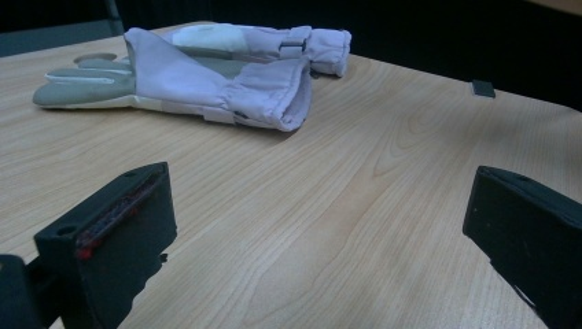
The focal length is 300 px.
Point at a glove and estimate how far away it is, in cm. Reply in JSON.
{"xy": [235, 92], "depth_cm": 24.3}
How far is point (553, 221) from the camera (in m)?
0.061
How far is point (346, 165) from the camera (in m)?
0.219
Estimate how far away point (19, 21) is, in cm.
120.9
